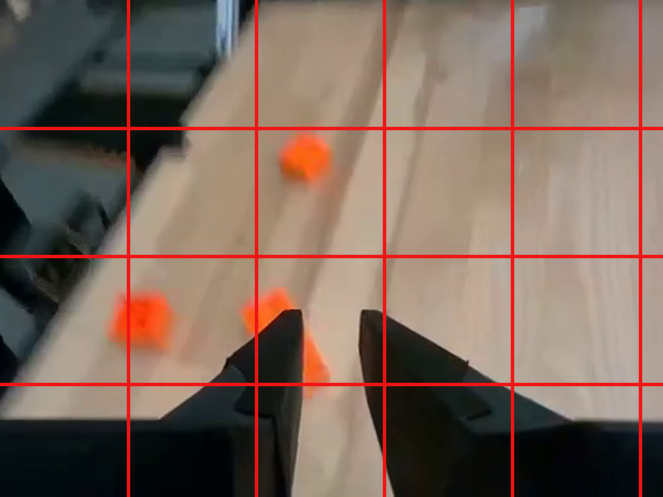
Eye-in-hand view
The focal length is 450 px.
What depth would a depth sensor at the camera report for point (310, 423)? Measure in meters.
0.262 meters.

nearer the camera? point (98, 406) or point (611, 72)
Point (98, 406).

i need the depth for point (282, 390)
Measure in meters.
0.065 meters.

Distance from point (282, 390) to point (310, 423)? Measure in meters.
0.214 meters.

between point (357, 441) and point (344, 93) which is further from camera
Point (344, 93).

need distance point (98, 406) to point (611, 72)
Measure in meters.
0.490 meters.

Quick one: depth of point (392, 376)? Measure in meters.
0.082 meters.

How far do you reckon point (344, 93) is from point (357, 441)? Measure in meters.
0.329 meters.

